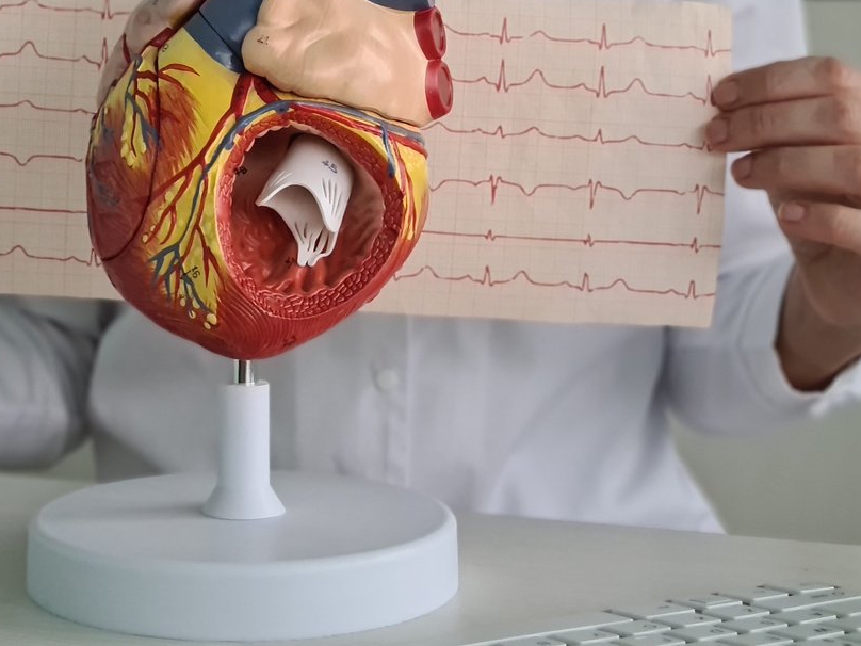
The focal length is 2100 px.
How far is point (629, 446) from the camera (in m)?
0.888
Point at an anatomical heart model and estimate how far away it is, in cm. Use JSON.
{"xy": [277, 90], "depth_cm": 63.2}
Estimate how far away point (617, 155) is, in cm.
76.2
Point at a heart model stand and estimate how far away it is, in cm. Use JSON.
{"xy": [244, 548], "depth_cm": 64.3}
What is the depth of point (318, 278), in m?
0.657
